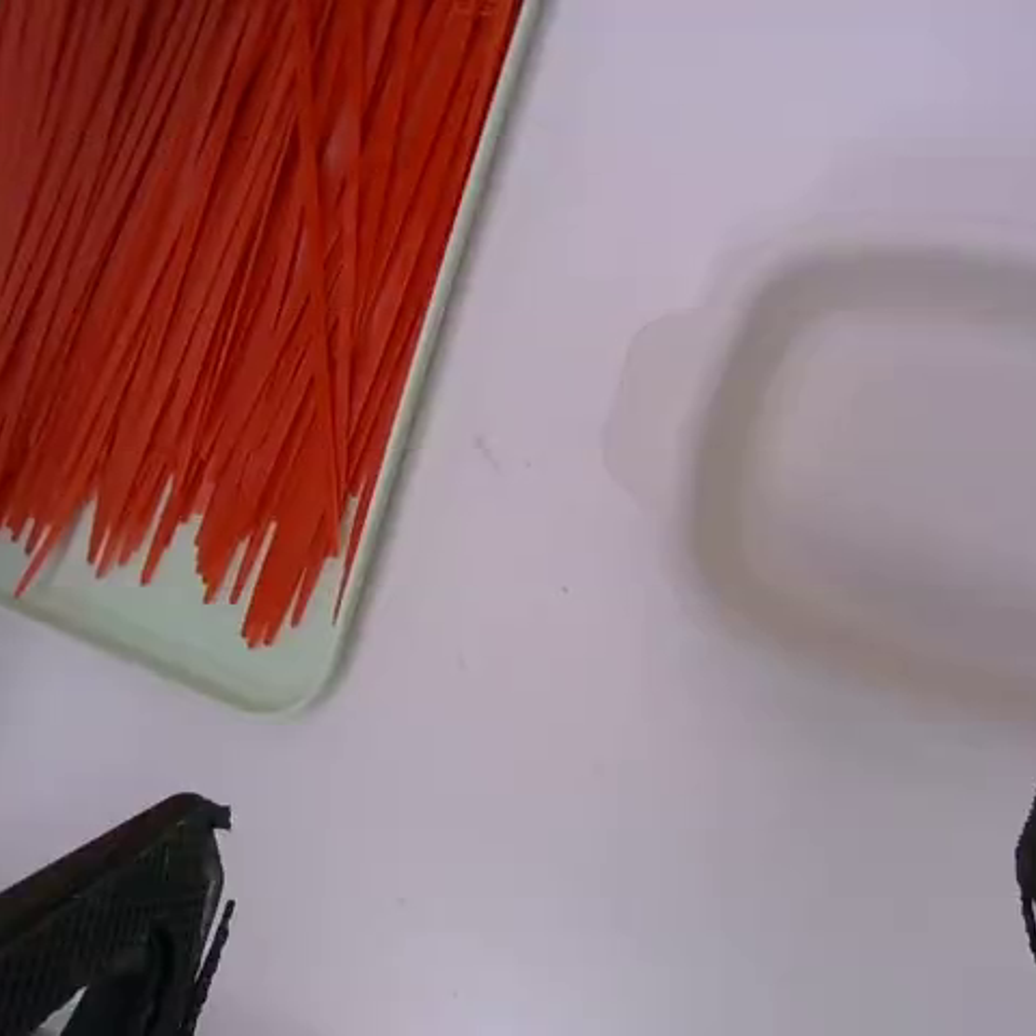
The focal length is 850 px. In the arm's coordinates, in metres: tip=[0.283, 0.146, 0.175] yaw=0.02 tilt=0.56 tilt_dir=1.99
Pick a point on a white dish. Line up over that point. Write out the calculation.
White dish: pixel (996, 486)
Going straight down, the gripper lands at: (771, 662)
Gap right in the image ≈ 0.075 m
Gap up in the image ≈ 0.059 m
Image right, in the arm's axes = (cos(yaw), sin(yaw)) = (cos(0.02), sin(0.02)) = (1.000, 0.020)
Image up, in the arm's axes = (-sin(yaw), cos(yaw)) = (-0.020, 1.000)
Move = gap right × image right + gap up × image up = 0.075 × (1.000, 0.020) + 0.059 × (-0.020, 1.000) = (0.074, 0.060) m
Goal = tip + move = (0.283, 0.146) + (0.074, 0.060) = (0.357, 0.206) m
Length of the move = √(0.074² + 0.060²) = 0.095 m
Already lined up (within 0.02 m)? 0.095 ≥ 0.02, so no
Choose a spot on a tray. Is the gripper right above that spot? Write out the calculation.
Tray: pixel (216, 670)
Going straight down, the gripper lands at: (771, 662)
Gap right in the image ≈ -0.227 m
Gap up in the image ≈ -0.005 m
Image right, in the arm's axes = (cos(yaw), sin(yaw)) = (cos(0.02), sin(0.02)) = (1.000, 0.020)
Image up, in the arm's axes = (-sin(yaw), cos(yaw)) = (-0.020, 1.000)
Move = gap right × image right + gap up × image up = -0.227 × (1.000, 0.020) + (-0.005) × (-0.020, 1.000) = (-0.227, -0.010) m
Goal = tip + move = (0.283, 0.146) + (-0.227, -0.010) = (0.056, 0.136) m
Length of the move = √((-0.227)² + (-0.010)²) = 0.227 m
Lined up (within 0.02 m)? 0.227 ≥ 0.02, so no
